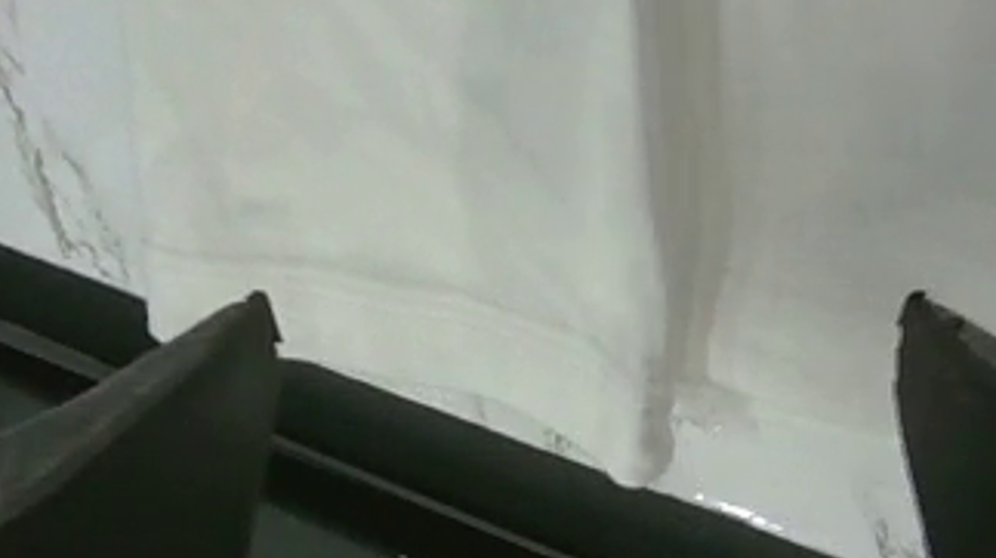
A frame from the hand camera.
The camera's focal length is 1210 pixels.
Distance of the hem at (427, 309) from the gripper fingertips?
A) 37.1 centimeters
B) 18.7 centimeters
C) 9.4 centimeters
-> C)
